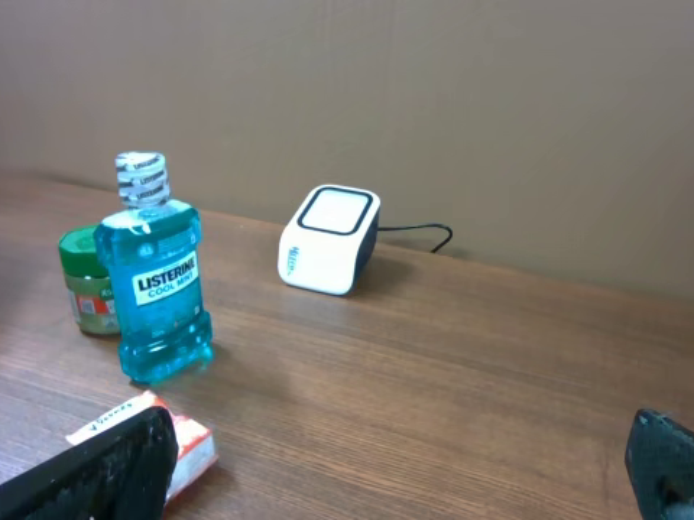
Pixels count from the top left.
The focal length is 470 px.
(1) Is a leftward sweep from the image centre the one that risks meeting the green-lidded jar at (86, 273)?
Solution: Yes
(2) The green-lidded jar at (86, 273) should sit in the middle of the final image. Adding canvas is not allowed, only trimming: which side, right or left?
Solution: Right
